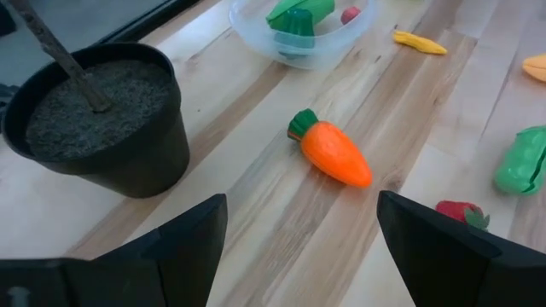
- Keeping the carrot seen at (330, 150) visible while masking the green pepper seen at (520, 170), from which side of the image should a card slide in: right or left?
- Right.
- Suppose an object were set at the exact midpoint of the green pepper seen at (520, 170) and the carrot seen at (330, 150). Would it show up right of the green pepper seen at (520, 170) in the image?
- No.
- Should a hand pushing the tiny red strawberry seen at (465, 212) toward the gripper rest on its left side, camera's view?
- No.
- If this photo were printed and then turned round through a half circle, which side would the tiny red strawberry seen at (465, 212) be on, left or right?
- Left.
